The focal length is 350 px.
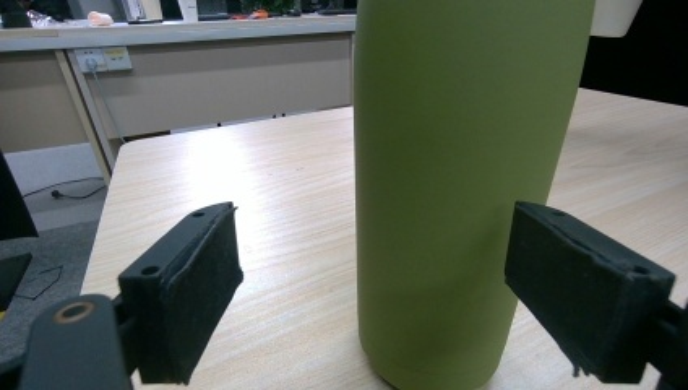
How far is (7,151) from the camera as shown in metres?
1.354

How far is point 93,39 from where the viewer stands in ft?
4.210

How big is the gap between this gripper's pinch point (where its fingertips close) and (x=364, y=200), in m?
0.016

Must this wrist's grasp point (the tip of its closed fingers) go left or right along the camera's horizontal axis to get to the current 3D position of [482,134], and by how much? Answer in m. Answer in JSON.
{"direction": "right", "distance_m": 0.028}

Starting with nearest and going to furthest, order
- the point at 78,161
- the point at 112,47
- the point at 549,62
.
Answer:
1. the point at 549,62
2. the point at 112,47
3. the point at 78,161

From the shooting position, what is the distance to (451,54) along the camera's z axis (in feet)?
0.289

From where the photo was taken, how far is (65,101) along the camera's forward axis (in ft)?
4.432

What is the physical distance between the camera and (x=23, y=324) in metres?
1.052

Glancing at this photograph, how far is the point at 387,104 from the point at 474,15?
0.031 metres

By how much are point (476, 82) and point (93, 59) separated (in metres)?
1.641

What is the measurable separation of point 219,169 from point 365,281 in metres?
0.290

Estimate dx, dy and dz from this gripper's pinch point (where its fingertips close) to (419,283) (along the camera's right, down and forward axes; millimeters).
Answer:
(17, 24, 11)

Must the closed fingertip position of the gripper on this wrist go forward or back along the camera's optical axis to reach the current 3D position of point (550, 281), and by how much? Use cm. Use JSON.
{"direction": "back", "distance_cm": 3.7}

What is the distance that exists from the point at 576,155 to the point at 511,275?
0.388m

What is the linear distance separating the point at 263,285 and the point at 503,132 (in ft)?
0.590

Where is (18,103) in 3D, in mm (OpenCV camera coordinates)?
(-1205, -341, 1296)

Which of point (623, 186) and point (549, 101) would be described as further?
point (623, 186)

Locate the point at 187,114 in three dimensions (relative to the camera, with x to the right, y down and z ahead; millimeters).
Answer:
(-694, -358, 1557)

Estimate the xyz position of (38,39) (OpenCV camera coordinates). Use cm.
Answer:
(-106.6, -54.2, 122.0)

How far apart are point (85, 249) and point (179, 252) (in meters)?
1.637

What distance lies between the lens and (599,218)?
28.6cm

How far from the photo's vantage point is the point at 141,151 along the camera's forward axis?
0.446 meters

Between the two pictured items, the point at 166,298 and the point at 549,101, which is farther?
the point at 549,101

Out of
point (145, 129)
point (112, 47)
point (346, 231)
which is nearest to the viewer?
point (346, 231)

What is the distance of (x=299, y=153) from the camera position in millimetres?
424

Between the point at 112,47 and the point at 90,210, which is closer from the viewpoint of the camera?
the point at 112,47

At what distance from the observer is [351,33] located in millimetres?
1677
